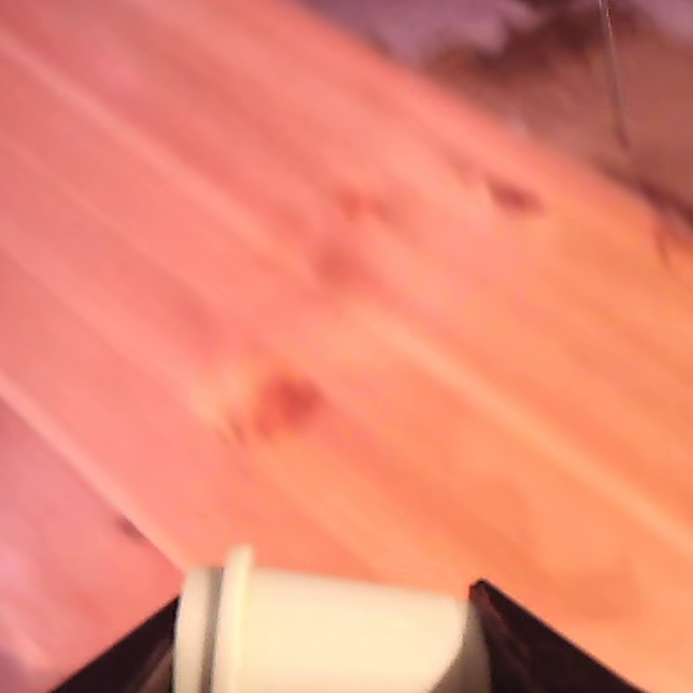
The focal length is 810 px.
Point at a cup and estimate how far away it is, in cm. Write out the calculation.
Location: (305, 675)
Endpoints: (174, 685), (482, 636)
Size in the image = sqrt((482 - 174)^2 + (685 - 636)^2) = 312 px
True size ≈ 4.3 cm
Depth = focal length * true size / size in the image = 810 * 4.3 / 312 = 11.2 cm
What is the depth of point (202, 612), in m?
0.11
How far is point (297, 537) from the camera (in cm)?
27.2
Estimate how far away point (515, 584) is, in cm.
27.2
